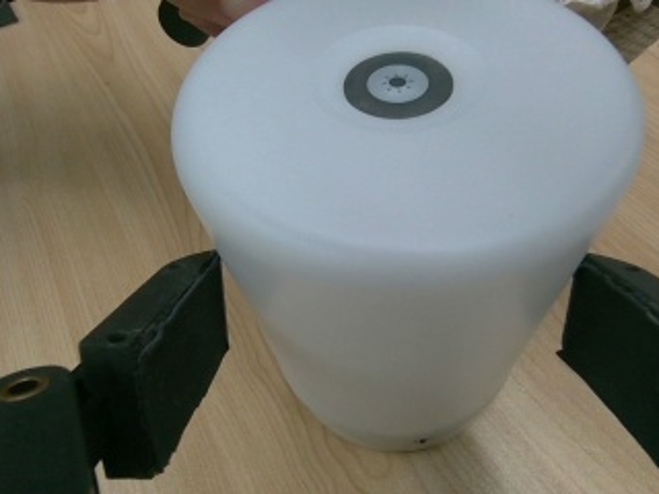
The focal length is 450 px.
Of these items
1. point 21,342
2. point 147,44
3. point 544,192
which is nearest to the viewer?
point 544,192

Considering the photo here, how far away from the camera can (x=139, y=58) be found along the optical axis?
312 mm

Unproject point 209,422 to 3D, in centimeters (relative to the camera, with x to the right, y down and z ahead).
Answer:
(-4.4, 6.6, 16.8)

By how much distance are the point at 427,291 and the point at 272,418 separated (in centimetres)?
12.6

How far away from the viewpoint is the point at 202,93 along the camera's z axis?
0.250 ft

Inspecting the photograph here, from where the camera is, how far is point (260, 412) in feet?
0.550

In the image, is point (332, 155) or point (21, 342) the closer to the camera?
point (332, 155)

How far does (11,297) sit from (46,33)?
235 mm

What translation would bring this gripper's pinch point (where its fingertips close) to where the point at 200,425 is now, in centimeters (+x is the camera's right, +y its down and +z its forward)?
(-6.3, 5.8, 5.6)

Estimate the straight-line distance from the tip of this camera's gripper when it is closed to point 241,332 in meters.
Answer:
0.095

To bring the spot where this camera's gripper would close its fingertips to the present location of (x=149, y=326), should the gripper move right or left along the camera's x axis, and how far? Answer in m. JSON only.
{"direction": "left", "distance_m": 0.043}

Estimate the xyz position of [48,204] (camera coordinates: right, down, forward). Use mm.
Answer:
(-148, -22, 243)

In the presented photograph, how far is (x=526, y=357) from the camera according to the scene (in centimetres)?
16.7

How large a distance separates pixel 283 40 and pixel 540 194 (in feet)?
0.169

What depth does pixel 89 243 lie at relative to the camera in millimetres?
224

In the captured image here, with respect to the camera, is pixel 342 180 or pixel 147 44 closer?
pixel 342 180

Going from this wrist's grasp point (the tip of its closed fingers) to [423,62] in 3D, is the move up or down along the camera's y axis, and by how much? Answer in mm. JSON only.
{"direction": "up", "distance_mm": 39}

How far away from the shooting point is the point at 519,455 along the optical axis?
0.486 ft

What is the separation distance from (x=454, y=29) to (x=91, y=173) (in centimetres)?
23.2

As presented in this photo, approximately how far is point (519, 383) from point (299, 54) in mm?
141

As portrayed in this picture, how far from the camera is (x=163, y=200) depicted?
0.235 metres

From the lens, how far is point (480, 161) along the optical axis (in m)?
0.063

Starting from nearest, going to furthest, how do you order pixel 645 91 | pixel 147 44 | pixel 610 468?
1. pixel 610 468
2. pixel 645 91
3. pixel 147 44

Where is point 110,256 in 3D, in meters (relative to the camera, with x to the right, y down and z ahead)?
(-0.104, 0.004, 0.218)

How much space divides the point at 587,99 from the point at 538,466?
0.129 meters

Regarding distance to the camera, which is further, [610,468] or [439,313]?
[610,468]

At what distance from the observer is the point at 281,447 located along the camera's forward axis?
0.525ft
